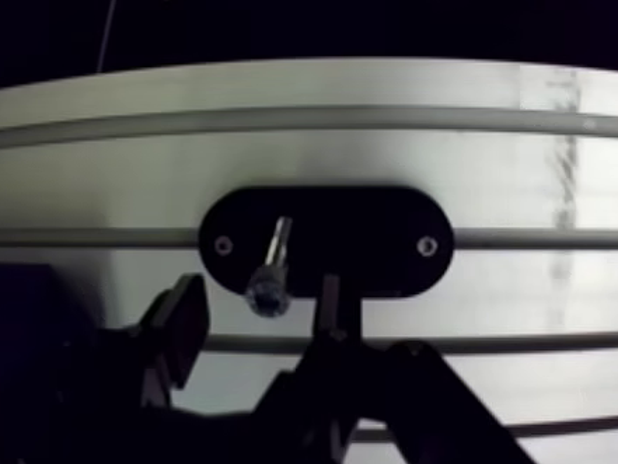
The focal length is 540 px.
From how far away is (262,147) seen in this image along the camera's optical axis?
217 millimetres

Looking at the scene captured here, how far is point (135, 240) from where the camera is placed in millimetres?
241

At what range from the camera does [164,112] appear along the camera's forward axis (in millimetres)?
219

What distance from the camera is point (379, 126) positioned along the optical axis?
213 millimetres

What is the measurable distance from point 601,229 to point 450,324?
0.08 metres

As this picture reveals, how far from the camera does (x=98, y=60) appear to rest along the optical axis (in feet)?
0.71

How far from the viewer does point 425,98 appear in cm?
20.5

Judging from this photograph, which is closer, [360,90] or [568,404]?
[360,90]

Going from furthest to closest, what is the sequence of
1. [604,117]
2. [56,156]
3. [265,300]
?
1. [56,156]
2. [604,117]
3. [265,300]

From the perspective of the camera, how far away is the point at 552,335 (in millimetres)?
229

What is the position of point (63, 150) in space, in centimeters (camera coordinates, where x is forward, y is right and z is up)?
(22.8, -11.4, 3.7)

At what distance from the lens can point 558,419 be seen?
9.27 inches

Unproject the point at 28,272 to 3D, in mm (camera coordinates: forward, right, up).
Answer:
(235, -136, -19)

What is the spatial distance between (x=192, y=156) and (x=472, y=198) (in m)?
0.12

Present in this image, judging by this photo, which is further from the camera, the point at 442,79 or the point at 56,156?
the point at 56,156

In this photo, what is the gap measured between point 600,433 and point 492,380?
2.97 inches

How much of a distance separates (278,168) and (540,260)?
0.387 ft

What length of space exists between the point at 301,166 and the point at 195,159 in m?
0.04

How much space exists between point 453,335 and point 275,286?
0.10m

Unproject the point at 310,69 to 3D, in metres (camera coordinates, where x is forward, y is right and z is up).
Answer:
(0.207, 0.000, 0.064)

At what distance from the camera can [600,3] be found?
18.6 centimetres

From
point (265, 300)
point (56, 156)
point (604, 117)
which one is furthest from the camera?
point (56, 156)

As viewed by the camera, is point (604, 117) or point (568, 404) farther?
point (568, 404)
